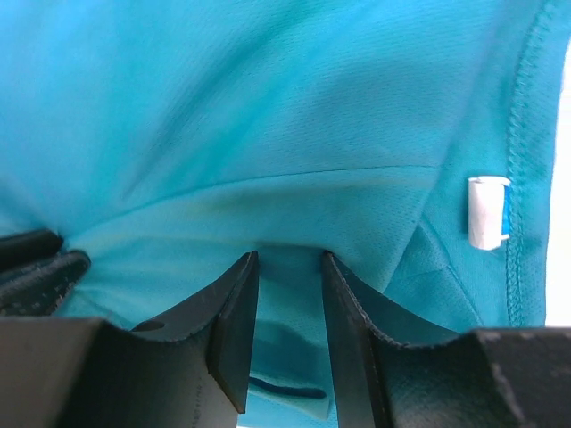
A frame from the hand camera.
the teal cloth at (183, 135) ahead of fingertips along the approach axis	0.03 meters.
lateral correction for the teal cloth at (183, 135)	Left.
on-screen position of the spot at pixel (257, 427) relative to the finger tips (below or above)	Below.
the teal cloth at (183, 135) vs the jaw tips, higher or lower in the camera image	Higher.
